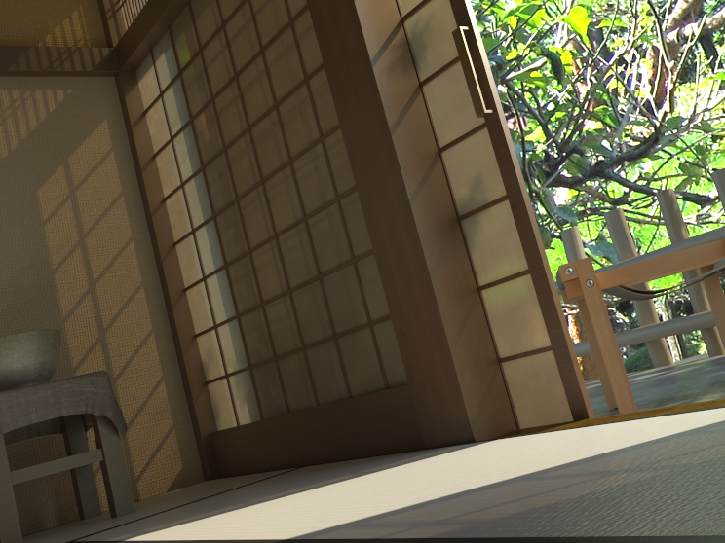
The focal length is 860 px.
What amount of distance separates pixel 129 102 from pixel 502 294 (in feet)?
8.77

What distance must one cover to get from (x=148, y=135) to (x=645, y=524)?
4.00 meters

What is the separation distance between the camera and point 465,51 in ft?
9.03

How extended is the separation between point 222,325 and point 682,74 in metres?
5.78

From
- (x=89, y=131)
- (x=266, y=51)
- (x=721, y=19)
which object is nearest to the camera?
(x=266, y=51)

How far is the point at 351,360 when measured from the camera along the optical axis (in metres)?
3.41

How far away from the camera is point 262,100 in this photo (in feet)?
12.1

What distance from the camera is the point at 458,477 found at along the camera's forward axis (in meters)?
2.02

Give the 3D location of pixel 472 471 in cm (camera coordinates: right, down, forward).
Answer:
(26, 47, 206)

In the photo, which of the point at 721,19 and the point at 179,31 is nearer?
the point at 179,31

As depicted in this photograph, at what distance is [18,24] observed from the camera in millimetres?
4486

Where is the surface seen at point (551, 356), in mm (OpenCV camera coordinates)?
(592, 267, 2721)

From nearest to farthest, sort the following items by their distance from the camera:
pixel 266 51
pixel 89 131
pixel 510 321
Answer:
pixel 510 321
pixel 266 51
pixel 89 131

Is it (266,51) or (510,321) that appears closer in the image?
(510,321)

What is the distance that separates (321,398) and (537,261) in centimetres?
131

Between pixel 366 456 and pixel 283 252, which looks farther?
pixel 283 252

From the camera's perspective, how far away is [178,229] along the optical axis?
4.53 metres

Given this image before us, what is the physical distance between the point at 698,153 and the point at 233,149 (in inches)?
221

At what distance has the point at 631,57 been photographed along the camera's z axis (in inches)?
329

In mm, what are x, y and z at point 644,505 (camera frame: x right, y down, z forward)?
(396, 328, 1222)

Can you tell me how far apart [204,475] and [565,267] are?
2289mm

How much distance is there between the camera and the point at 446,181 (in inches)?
117

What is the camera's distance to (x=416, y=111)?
9.76 feet
